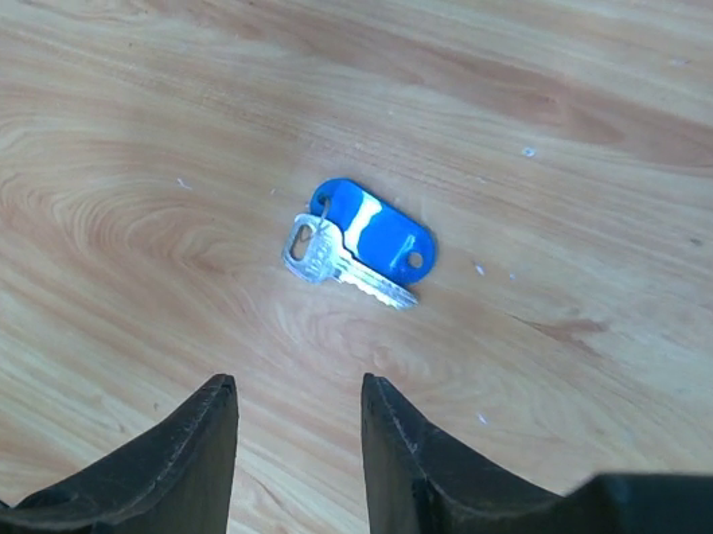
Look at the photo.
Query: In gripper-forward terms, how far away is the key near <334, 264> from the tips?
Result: 6.9 cm in the pointing direction.
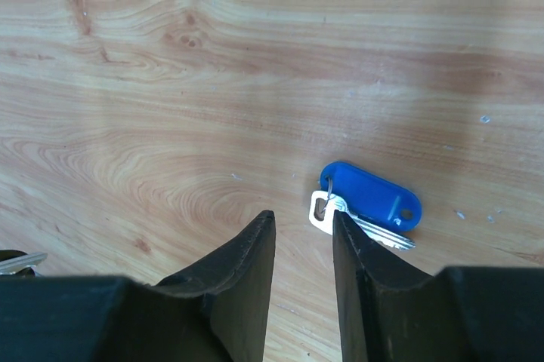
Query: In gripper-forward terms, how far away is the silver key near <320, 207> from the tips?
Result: 1.2 cm in the pointing direction.
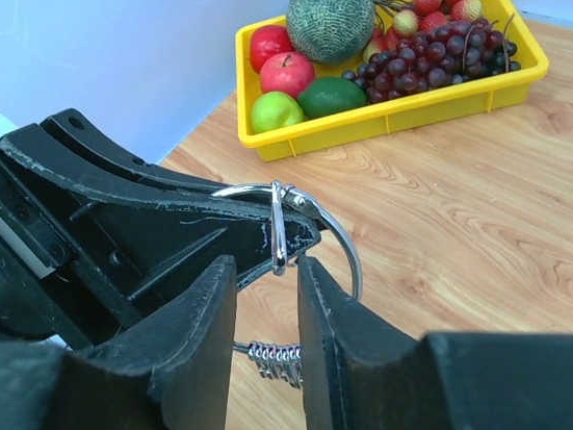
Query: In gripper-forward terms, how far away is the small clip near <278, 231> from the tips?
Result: 2.1 cm in the pointing direction.
